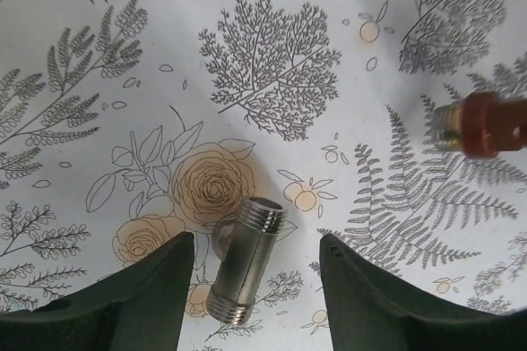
<question>From the camera's view, does putting your hand on the left side of the silver threaded T-fitting located at (244, 261) and pushing move the silver threaded T-fitting located at (244, 261) toward the held faucet located at (499, 126)?</question>
<answer>Yes</answer>
<question>If this photo were printed on clear film and viewed from the front, would the held faucet located at (499, 126) be on the right or left of the silver threaded T-fitting located at (244, 261)?</question>
<answer>Right</answer>
